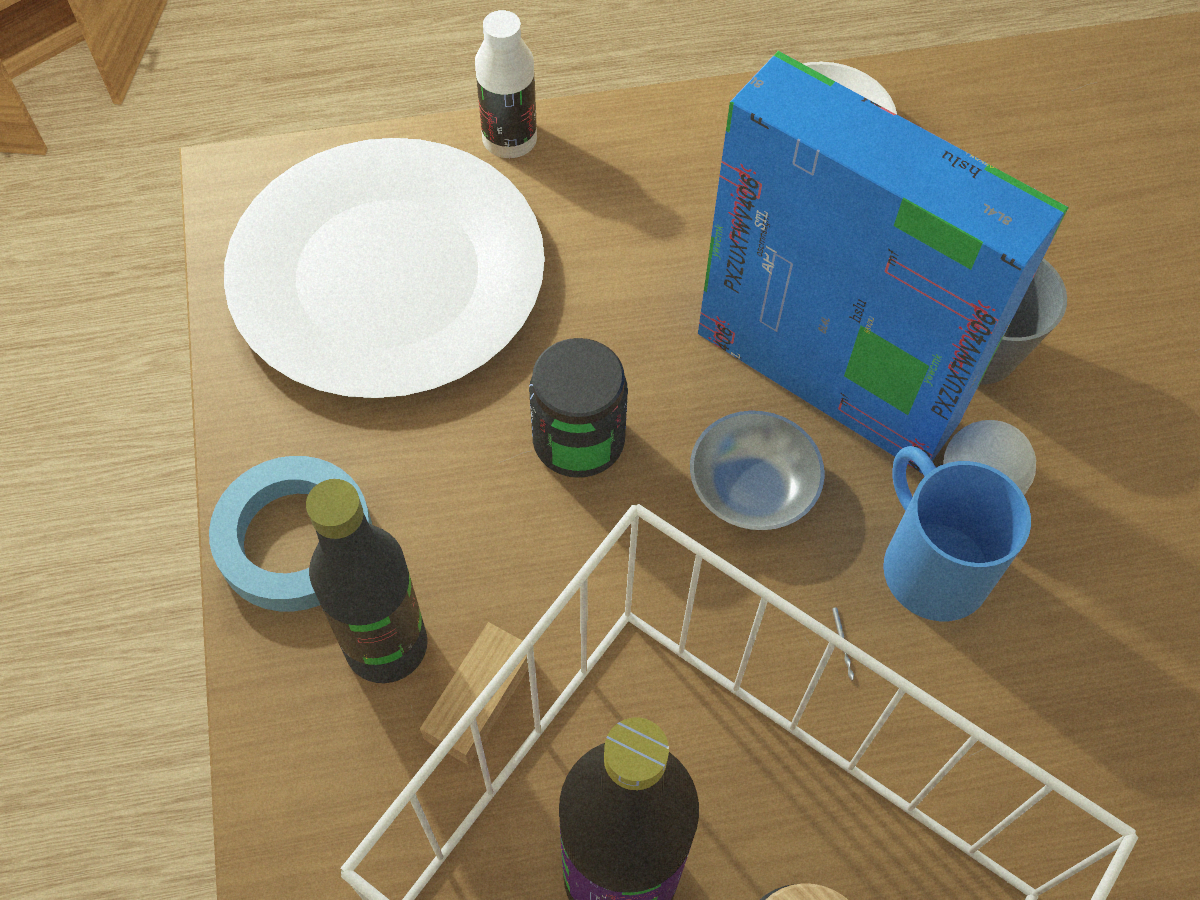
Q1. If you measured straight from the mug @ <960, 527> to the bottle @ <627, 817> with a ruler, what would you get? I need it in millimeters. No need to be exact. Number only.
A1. 435

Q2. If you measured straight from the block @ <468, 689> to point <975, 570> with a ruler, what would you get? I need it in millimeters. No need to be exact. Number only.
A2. 352

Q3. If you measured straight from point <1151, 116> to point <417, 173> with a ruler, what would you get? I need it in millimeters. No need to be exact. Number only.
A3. 662

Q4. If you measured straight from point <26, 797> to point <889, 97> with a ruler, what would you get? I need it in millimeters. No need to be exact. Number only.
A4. 1376

